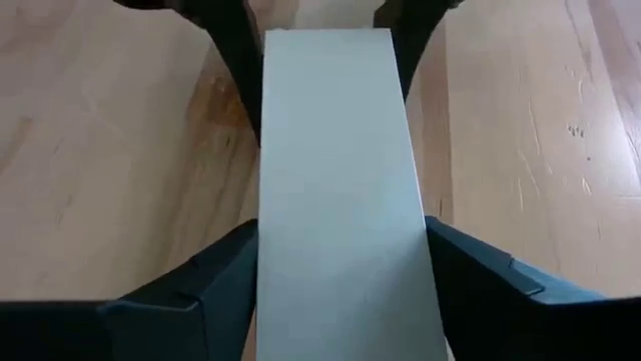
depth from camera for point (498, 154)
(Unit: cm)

about 15.5 centimeters

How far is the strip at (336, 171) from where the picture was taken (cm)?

about 10.3 centimeters

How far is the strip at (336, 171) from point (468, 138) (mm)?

about 89 millimeters

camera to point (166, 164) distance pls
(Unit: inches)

about 5.9 inches

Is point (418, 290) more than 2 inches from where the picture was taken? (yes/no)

yes

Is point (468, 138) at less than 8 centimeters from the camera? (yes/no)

no

